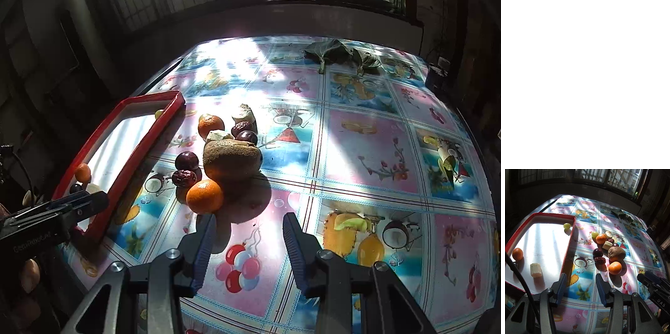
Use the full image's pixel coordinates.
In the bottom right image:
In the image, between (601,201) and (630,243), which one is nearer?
(630,243)

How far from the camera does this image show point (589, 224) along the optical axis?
0.325 meters

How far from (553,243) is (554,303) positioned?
19.3 centimetres

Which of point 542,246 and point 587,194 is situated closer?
point 542,246

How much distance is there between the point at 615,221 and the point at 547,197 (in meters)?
1.334

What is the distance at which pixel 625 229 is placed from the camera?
0.378 m

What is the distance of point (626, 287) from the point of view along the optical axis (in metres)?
0.192

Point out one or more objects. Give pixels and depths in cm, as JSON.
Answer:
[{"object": "mandarin", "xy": [517, 254], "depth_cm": 14.3}, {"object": "red tray", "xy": [571, 232], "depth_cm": 22.5}, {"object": "pale banana chunk", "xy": [536, 270], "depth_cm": 13.8}, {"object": "green grape", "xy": [567, 226], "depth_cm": 25.9}, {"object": "kiwi", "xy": [616, 254], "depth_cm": 20.7}]

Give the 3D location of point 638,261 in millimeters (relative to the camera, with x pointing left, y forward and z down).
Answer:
(-208, 269, 36)

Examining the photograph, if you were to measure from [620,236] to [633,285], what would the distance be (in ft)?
0.698

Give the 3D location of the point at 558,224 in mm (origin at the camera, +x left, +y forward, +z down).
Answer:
(112, 280, -107)

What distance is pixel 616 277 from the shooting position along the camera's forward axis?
20.6cm

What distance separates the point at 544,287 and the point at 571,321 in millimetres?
97

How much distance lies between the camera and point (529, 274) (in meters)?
0.150

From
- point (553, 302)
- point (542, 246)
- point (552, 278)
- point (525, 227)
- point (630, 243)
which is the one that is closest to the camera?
point (553, 302)

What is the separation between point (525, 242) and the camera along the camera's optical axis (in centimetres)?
19.9

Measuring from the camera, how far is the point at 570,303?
141mm

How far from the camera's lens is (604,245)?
0.794 feet
